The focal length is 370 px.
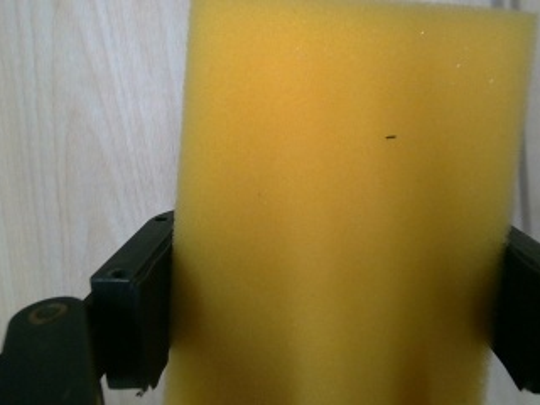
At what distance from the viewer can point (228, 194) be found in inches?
2.47

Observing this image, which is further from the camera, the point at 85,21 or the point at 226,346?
the point at 85,21

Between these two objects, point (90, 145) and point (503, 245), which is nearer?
point (503, 245)

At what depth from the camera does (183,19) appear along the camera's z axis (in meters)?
0.14

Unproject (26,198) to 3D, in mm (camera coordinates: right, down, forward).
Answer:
(-94, -2, 145)

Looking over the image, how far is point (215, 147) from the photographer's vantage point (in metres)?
0.06

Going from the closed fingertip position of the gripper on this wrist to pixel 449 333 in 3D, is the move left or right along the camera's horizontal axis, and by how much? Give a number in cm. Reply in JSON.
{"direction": "right", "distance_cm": 1.8}

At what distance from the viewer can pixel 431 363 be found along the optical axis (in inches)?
2.54

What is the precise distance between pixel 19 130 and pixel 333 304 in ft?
0.46

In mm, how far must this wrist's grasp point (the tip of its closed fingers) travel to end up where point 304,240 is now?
50

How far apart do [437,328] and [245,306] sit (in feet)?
0.11

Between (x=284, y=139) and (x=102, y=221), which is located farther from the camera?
(x=102, y=221)

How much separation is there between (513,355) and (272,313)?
0.148 ft

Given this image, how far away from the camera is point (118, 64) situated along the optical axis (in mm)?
140

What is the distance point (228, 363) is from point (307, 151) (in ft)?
0.13

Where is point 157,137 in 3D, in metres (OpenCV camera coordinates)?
(-0.042, -0.025, 0.141)

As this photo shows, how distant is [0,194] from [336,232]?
0.14 meters

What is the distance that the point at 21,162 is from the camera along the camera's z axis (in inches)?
5.67

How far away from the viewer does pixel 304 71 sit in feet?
0.19

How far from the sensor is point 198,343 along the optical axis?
6.9 cm

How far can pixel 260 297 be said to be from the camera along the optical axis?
0.06 metres

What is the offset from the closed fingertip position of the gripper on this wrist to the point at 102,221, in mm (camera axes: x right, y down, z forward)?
(-79, 1, 33)

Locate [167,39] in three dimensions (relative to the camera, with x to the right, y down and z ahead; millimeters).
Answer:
(-38, -61, 138)

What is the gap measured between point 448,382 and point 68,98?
15.1cm

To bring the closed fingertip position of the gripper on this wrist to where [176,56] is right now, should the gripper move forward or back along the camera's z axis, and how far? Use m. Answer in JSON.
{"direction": "forward", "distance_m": 0.027}
